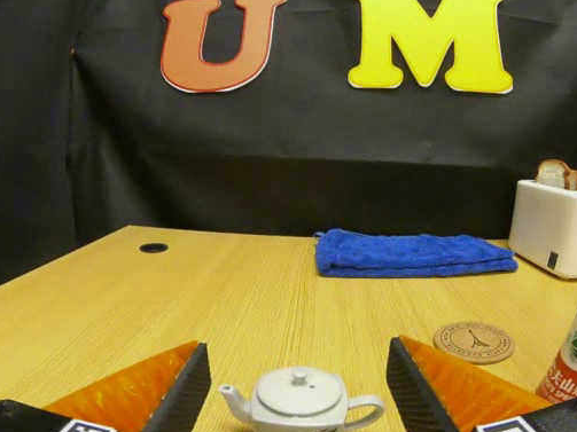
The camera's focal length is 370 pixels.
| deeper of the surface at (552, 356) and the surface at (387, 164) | the surface at (387, 164) |
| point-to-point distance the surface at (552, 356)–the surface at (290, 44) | 76.2 cm |
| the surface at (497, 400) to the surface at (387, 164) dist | 64.0 cm |
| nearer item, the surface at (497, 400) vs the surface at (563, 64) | the surface at (497, 400) |
